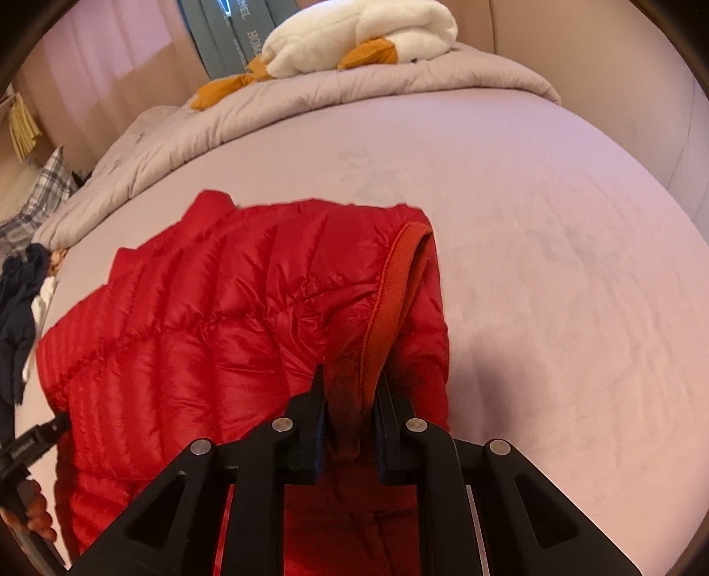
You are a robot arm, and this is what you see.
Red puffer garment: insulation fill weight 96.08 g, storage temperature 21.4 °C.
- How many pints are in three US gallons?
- There are 24 US pints in three US gallons.
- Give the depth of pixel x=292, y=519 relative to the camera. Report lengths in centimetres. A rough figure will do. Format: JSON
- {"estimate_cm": 9}
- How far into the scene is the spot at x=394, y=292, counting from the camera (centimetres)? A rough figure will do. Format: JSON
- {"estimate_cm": 10}
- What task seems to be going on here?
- Folding a garment on a bed
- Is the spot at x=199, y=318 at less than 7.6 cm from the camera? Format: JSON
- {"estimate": false}
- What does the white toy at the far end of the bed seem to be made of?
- Soft plush fabric
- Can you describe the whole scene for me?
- A red quilted puffer garment lies partly folded on a bed with a pale pinkish sheet, and black gripper jaws are at its near edge. A bunched-up quilt and a white and orange plush toy are at the far end of the bed. Dark clothes and a plaid item are off to the left, where part of a hand and another black tool can also be seen.
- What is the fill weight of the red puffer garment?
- 96.08 g
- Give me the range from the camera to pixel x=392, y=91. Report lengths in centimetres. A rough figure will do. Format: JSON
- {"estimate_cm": 41}
